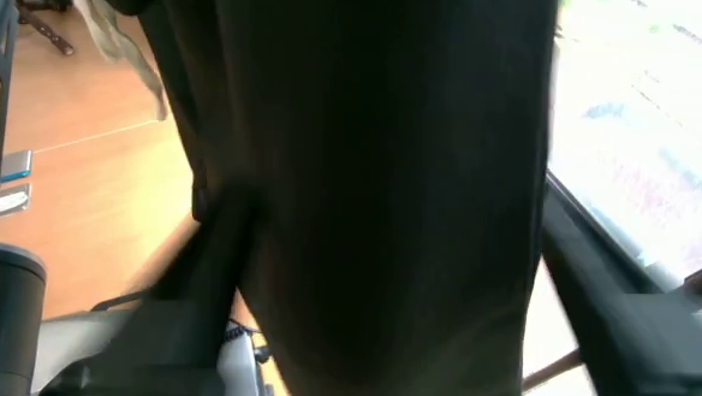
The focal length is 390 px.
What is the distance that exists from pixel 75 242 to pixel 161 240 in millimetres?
247

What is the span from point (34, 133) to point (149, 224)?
0.632m

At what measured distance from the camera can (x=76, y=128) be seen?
1.426 m

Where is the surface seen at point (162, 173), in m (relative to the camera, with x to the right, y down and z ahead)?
(-0.642, -0.082, 1.337)

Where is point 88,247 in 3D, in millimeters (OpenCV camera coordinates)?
(-781, 147, 1165)

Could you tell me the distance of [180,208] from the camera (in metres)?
1.259

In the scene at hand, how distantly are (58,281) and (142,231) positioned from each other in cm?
24.5

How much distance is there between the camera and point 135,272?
1.132 m

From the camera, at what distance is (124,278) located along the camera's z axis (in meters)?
1.116

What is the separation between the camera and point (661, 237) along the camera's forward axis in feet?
3.520

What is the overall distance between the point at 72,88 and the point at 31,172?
43.5 centimetres

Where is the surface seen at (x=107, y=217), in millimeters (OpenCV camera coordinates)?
(-763, 60, 1227)

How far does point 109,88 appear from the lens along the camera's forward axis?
155.8 centimetres

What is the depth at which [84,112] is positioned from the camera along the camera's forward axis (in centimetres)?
147.8

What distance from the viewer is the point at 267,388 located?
0.840 metres

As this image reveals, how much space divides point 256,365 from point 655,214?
1.129 metres

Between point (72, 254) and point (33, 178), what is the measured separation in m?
0.360

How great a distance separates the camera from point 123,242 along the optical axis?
3.880 feet
